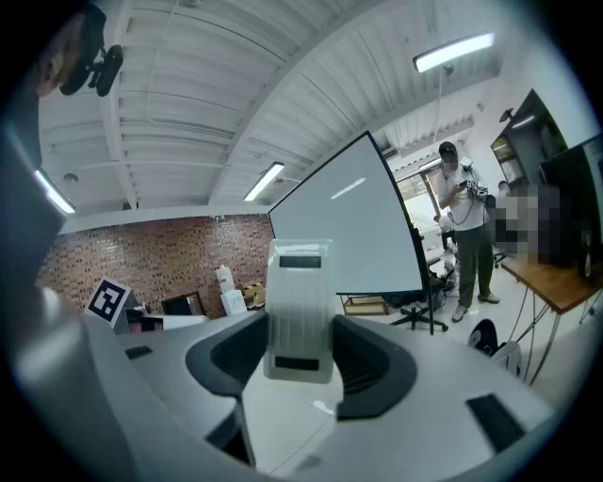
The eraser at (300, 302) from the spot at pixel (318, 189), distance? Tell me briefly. approx 116 cm
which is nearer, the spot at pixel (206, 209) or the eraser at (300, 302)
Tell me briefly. The eraser at (300, 302), by the look of it.
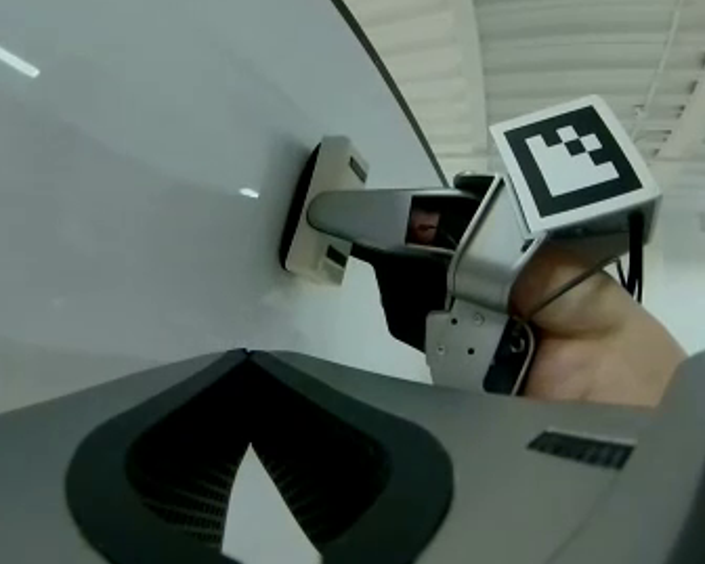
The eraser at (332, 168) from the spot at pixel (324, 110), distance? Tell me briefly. approx 10 cm
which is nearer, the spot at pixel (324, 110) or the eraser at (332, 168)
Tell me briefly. The eraser at (332, 168), by the look of it.
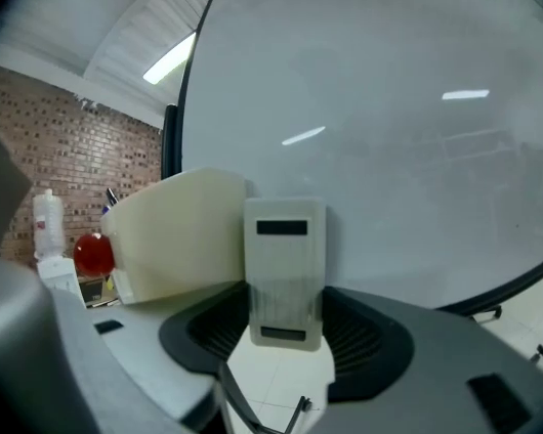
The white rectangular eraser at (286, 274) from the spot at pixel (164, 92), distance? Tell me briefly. approx 295 cm
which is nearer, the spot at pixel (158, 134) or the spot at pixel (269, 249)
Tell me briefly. The spot at pixel (269, 249), by the look of it.
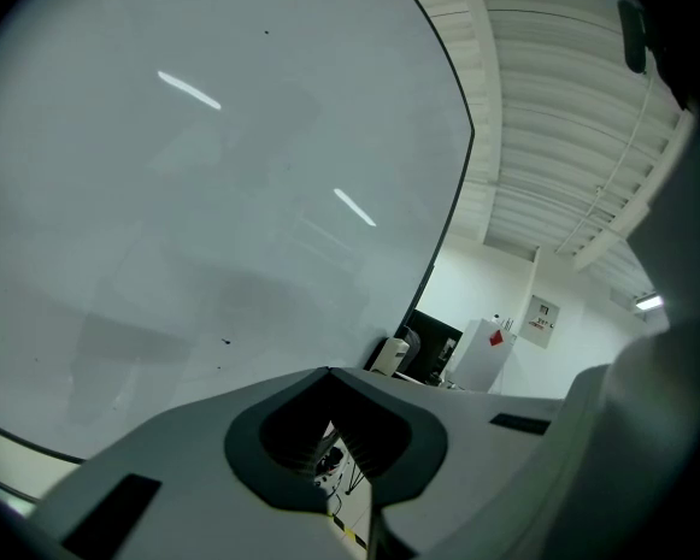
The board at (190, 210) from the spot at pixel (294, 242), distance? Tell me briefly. approx 8 cm
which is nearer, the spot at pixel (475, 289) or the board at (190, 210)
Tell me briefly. The board at (190, 210), by the look of it.
